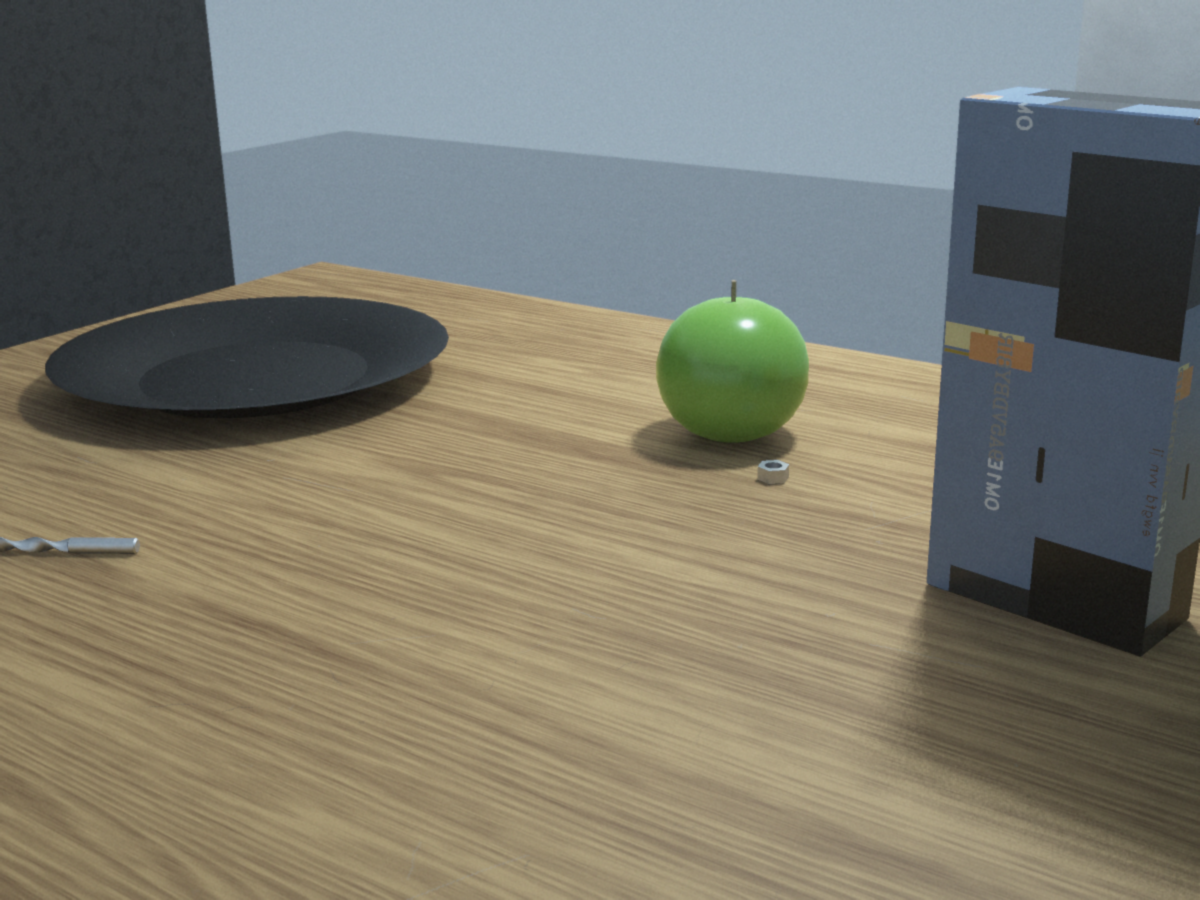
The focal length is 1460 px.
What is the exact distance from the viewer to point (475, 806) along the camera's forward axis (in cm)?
43.3

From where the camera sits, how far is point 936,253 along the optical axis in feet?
13.92

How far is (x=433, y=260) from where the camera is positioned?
4259 mm

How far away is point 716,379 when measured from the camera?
26.83 inches

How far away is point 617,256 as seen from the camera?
4.27m

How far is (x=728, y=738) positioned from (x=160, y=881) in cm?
17.6

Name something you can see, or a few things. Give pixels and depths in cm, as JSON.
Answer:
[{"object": "nut", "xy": [773, 472], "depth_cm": 66.5}]

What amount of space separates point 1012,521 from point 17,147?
2.494ft

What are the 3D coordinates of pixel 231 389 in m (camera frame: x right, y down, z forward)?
(-0.202, -0.033, 0.799)

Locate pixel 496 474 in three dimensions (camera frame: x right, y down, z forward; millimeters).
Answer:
(-49, 12, 685)

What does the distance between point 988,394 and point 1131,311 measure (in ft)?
0.21

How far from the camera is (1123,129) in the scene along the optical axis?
46.5 centimetres

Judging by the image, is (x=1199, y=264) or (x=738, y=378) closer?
(x=1199, y=264)

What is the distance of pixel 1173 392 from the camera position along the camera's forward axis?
0.48 metres

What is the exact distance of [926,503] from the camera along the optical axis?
0.64 meters

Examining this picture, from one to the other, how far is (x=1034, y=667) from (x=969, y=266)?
0.14 metres

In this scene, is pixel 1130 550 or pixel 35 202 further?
pixel 35 202

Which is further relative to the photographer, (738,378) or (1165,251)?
(738,378)
